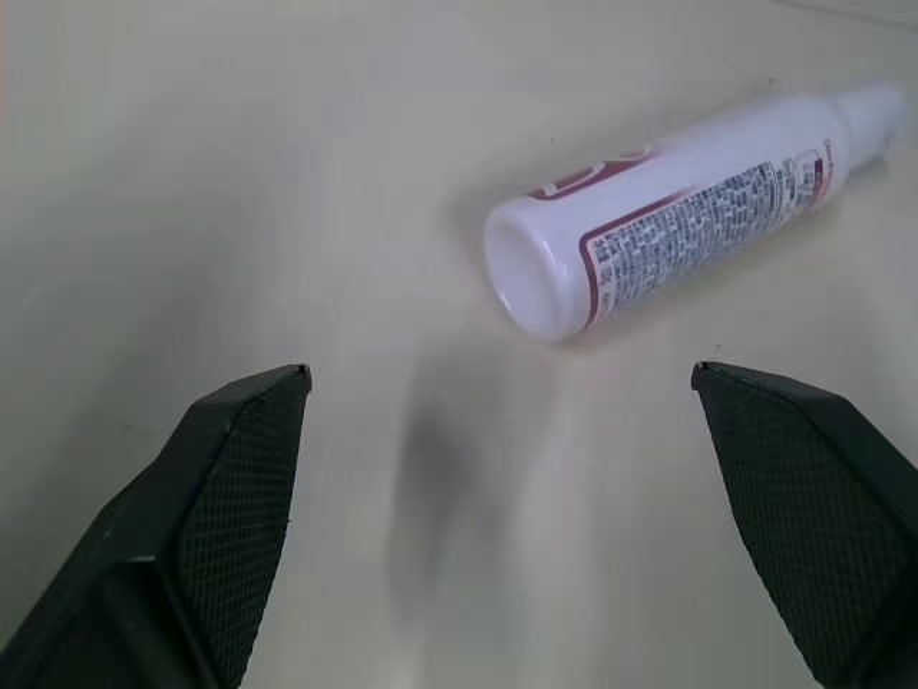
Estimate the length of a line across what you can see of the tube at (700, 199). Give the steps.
Physical span ≈ 3.8 cm
Opposite edges: (669, 137), (728, 255)
Span in the image = √((728 - 669)² + (255 - 137)²) = 132 px
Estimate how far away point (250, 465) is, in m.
0.073
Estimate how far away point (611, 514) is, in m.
0.138
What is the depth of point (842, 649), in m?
0.064
